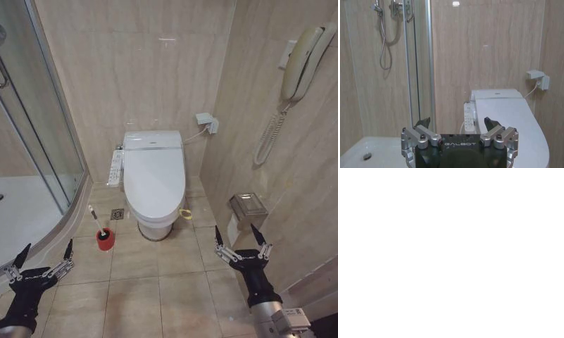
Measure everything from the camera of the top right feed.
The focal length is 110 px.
(1) Next: the shower hose at (x=384, y=42) or the side control panel at (x=469, y=116), which is closer to the camera?
Solution: side control panel
(2) What depth would a depth sensor at the camera report for point (x=484, y=28) (m)? Just the number.
Solution: 1.116
(3) When you look at this picture and think about how far things are from the camera, which would you say is nearer, the lid at (x=511, y=122) or point (x=479, y=14)?
Solution: lid at (x=511, y=122)
(4) So how far away from us is point (x=387, y=89) in this picture (m)? Just the number.
Solution: 1.241
(5) Work out how far point (x=524, y=75) is from the camera's viewpoint. In m, please. Just the number.
Solution: 1.109
(6) If I'm looking through this camera, how far away is point (x=534, y=89) (m)? Just the number.
Solution: 1.080
(7) Distance of the lid at (x=511, y=122) relative to point (x=534, y=89) (m)? Just the number.
Solution: 0.577
(8) Depth estimate for point (x=470, y=103), please. In m, please. Just the number.
Solution: 0.982
